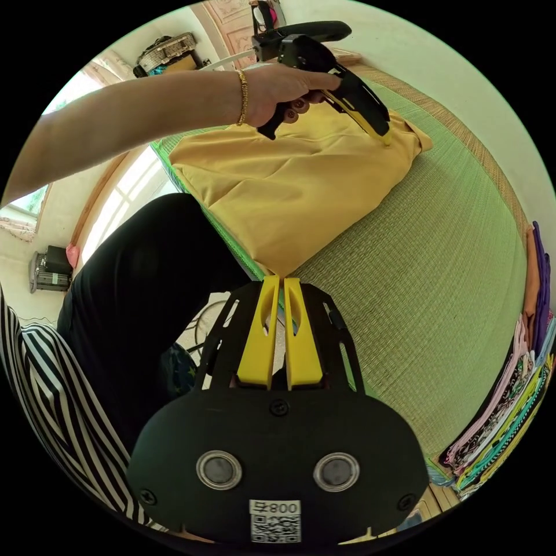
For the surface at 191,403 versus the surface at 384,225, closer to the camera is the surface at 191,403.
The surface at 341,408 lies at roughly 4.3 centimetres from the camera.
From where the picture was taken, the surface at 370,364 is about 18.1 centimetres away.
